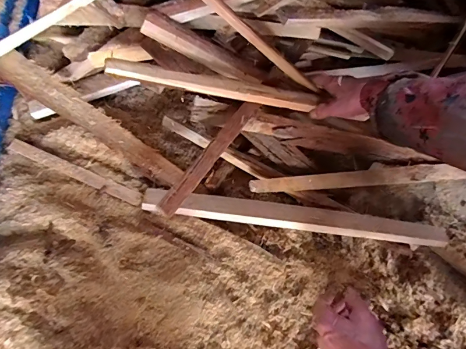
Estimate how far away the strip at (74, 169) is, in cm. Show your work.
Endpoints: (9, 144), (142, 200)
Actual span ≈ 23.7 cm
Span in pixels = √((142 - 9)² + (200 - 144)²) = 144 px
Focal length ≈ 350 px
Distance from the camera = focal length · actual span / span in pixels = 350 · 23.7 / 144 = 57.6 cm
